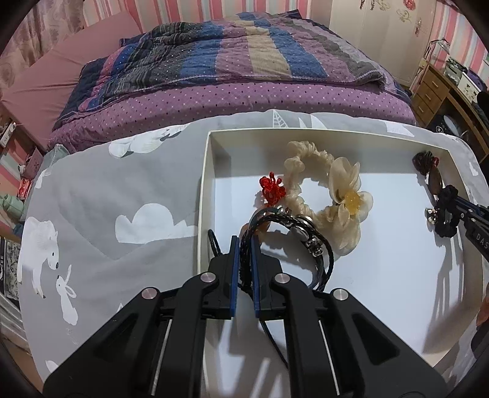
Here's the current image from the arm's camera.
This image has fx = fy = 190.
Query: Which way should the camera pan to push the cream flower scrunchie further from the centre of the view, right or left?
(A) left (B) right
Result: (A) left
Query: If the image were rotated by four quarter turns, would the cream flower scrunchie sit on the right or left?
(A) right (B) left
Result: (A) right
